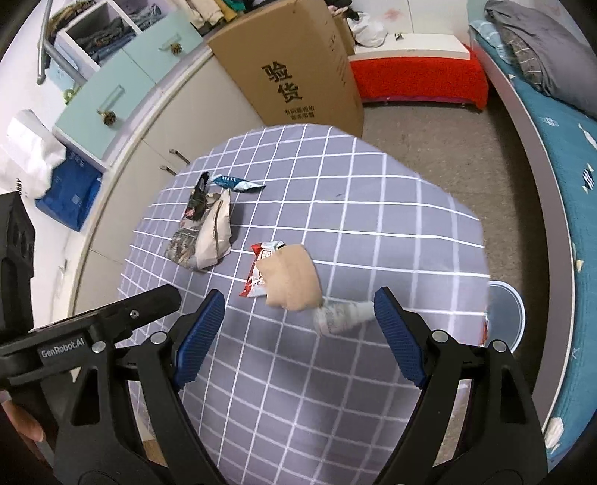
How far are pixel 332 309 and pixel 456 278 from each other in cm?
11.3

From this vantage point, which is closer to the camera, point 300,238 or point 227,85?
point 300,238

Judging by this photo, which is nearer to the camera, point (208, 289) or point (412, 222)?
point (412, 222)

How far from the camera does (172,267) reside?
313mm

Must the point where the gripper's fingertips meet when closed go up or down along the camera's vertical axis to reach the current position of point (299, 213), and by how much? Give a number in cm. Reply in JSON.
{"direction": "up", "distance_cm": 5.4}

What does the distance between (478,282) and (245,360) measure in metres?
0.239

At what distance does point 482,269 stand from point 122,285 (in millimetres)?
583

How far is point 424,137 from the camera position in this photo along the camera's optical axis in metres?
1.030

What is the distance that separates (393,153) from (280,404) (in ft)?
3.815

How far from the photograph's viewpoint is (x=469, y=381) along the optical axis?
0.408 ft

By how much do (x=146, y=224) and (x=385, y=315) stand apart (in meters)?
0.474

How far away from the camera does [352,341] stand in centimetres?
18.1

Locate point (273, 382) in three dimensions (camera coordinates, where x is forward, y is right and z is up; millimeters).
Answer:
(190, -26, -150)

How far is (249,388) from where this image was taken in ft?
0.638

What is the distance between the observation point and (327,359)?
0.182 metres

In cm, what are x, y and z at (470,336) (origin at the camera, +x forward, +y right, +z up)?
(13.8, 14.4, -9.0)

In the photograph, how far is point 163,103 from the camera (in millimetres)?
617

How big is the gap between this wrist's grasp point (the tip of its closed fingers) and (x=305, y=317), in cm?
9.1

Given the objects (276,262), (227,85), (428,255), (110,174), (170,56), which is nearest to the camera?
(428,255)

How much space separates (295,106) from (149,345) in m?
1.090

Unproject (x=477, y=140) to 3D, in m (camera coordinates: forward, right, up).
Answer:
(0.887, 0.946, 0.474)

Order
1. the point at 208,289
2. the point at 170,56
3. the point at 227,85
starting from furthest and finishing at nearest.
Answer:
the point at 227,85 → the point at 170,56 → the point at 208,289

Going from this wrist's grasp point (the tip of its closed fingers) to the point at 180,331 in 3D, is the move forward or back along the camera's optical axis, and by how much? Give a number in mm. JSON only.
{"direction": "back", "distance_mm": 57}

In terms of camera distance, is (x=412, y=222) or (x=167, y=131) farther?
(x=167, y=131)

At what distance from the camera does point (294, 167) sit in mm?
292

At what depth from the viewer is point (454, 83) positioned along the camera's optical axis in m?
0.835

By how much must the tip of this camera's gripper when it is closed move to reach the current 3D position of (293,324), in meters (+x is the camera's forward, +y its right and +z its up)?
(0.079, -0.007, -0.055)
